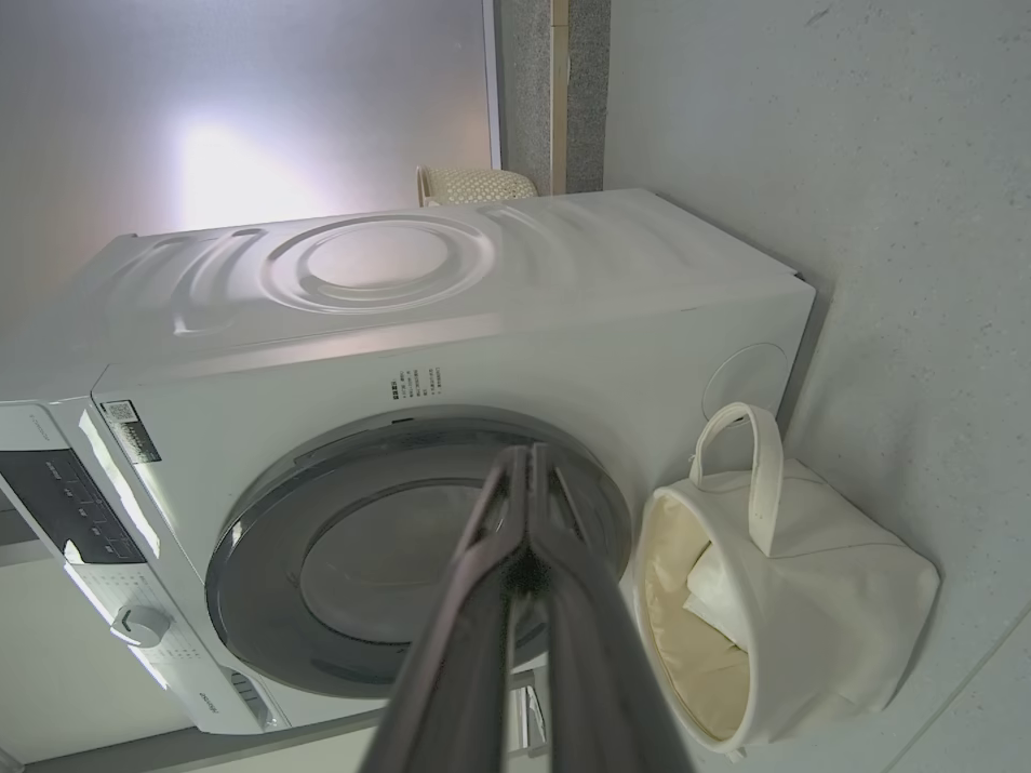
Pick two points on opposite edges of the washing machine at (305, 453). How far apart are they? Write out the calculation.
Real span ≈ 90.3 cm
Edges: (100, 612), (646, 191)
Apparent span = sqrt((646 - 100)^2 + (612 - 191)^2) = 689 px
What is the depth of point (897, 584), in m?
0.492
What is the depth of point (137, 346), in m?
0.470
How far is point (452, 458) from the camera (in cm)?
51.7
